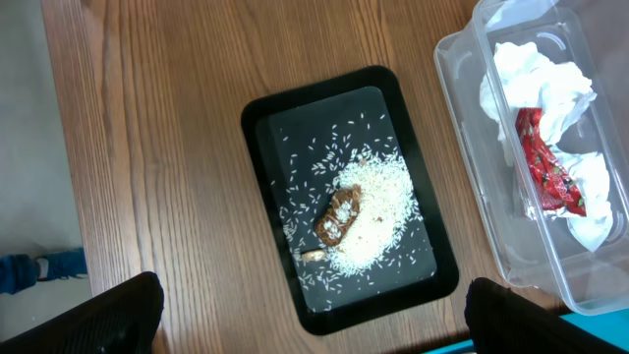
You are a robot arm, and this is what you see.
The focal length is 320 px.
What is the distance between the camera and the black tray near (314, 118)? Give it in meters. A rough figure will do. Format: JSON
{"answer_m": 0.40}

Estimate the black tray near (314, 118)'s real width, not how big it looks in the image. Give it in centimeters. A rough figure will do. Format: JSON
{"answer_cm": 20}

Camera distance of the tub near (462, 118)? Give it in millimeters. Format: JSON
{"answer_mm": 400}

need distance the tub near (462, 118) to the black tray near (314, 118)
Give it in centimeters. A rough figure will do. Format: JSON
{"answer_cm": 19}

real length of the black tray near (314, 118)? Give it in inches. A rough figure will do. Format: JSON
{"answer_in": 11}

